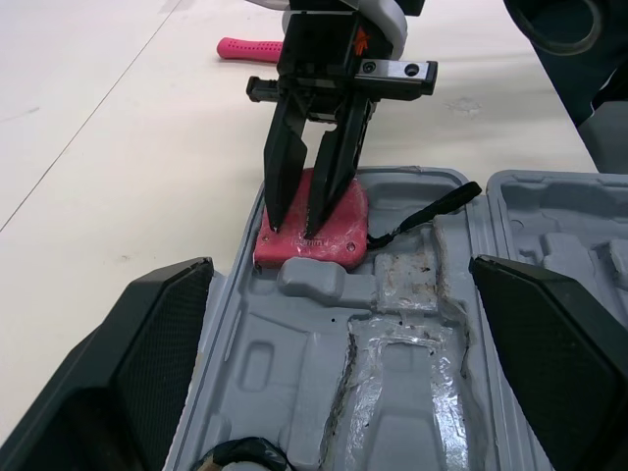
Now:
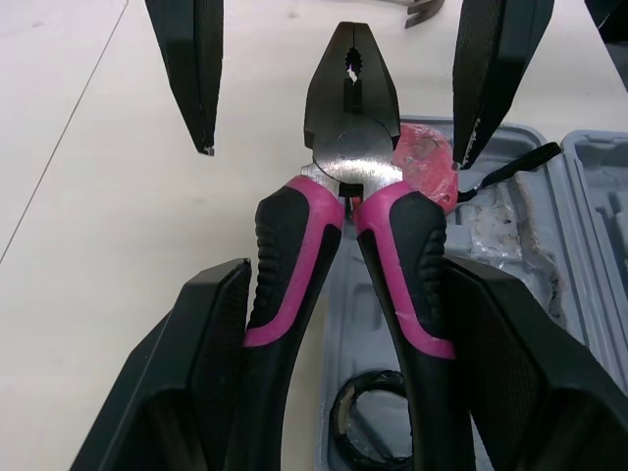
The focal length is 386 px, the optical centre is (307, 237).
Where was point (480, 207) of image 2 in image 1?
[397, 255]
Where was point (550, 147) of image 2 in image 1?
[469, 188]
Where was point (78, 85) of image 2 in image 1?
[58, 155]
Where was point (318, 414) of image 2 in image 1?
out of view
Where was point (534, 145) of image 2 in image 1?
[455, 188]
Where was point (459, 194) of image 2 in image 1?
[370, 241]
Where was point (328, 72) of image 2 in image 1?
moved
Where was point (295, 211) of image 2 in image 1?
moved
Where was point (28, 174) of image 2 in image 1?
out of view
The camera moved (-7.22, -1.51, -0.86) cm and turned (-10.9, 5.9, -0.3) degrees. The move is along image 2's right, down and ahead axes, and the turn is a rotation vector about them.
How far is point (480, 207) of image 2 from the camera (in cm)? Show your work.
Same point in image 1: (397, 255)
Lens distortion: small
Without the rotation = (397, 255) rotated by (10.9, -5.9, 0.3) degrees = (357, 182)
Disparity in x = 357 - 480 = -123 px
Pixels from centre = 357 - 307 = 50 px
Depth = (focal length * move right - pixels from centre * move ahead) / disparity = (386 * (-7.22) - 50 * (-0.86)) / (-123) = (-2786.92 - (-43)) / (-123) = -2743.92 / (-123) = 22.3 cm
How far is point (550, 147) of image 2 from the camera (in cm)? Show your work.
Same point in image 1: (469, 188)
Lens distortion: too large to triangulate
Depth ~ 22.0 cm
